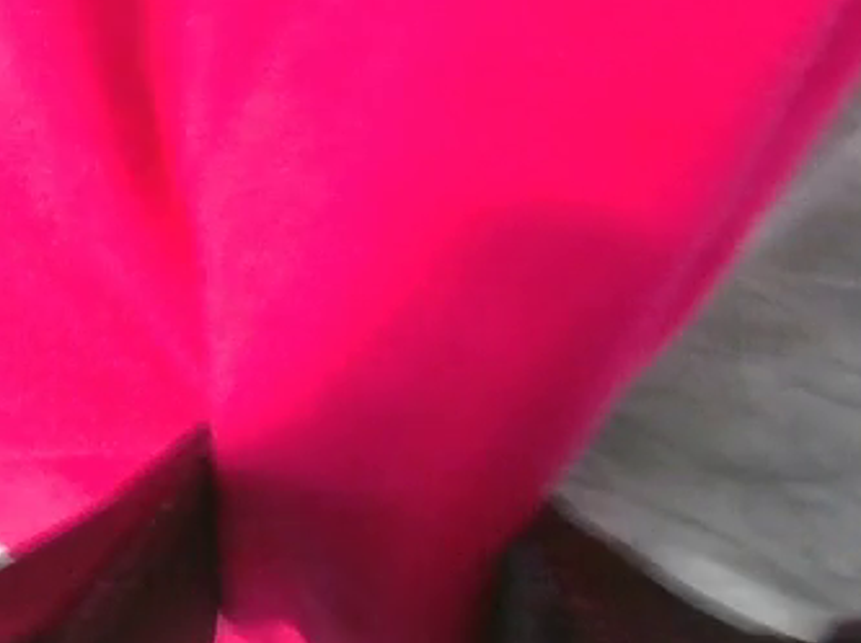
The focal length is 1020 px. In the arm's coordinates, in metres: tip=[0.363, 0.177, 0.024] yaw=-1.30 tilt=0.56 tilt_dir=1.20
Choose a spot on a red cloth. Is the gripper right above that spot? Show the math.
Red cloth: at (47, 86)
Going straight down, the gripper lands at: (345, 446)
Error right in the image ≈ -0.037 m
Error up in the image ≈ 0.052 m
Image right, in the arm's axes = (cos(yaw), sin(yaw)) = (cos(-1.30), sin(-1.30)) = (0.267, -0.964)
Image up, in the arm's axes = (-sin(yaw), cos(yaw)) = (0.964, 0.267)
Move = error right * image right + error up * image up = -0.037 * (0.267, -0.964) + 0.052 * (0.964, 0.267) = (0.040, 0.050) m
Target = tip + move = (0.363, 0.177) + (0.040, 0.050) = (0.403, 0.227) m
Distance to move = sqrt(0.040^2 + 0.050^2) = 0.064 m
Lined up (within 0.02 m)? 0.064 >= 0.02, so no
